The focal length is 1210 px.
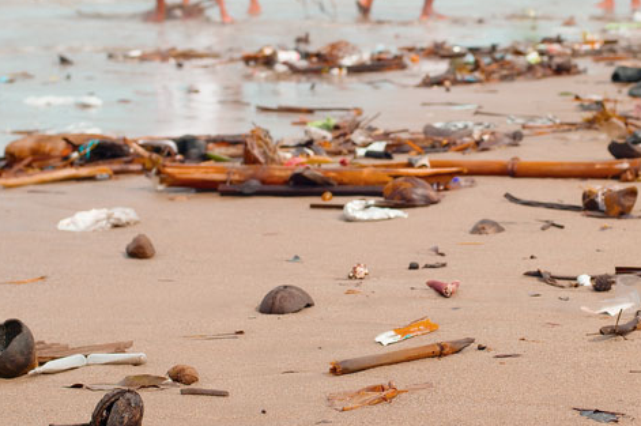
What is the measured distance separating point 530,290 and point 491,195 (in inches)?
54.3

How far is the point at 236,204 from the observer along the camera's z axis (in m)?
4.81

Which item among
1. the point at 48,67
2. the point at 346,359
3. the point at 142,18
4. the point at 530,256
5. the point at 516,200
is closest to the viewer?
the point at 346,359

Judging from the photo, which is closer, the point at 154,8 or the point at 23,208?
the point at 23,208

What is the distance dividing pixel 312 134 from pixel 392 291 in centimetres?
281

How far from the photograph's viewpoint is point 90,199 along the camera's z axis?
499 centimetres

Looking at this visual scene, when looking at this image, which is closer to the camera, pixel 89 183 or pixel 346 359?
pixel 346 359

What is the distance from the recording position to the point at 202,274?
380 cm

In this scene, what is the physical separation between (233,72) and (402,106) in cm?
218

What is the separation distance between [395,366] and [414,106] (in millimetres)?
4577

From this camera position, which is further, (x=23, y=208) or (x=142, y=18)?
(x=142, y=18)

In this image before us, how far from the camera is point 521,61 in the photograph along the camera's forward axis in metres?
8.80

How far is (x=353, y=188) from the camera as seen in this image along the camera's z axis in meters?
4.79

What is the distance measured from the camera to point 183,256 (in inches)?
159

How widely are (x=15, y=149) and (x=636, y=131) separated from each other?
115 inches

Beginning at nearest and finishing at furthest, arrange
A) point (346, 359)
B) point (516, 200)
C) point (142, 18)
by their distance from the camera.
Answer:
1. point (346, 359)
2. point (516, 200)
3. point (142, 18)

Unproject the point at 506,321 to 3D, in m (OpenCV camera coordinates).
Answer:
(0.48, 0.28, 3.09)

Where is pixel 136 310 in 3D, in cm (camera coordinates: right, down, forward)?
(-50, 27, 341)

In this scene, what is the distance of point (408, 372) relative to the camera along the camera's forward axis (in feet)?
8.98

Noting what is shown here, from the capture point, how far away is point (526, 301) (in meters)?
3.28

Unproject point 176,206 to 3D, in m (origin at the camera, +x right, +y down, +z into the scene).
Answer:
(-0.56, -0.03, 4.83)

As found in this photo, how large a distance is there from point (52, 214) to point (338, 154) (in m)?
1.48

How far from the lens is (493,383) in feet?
8.61
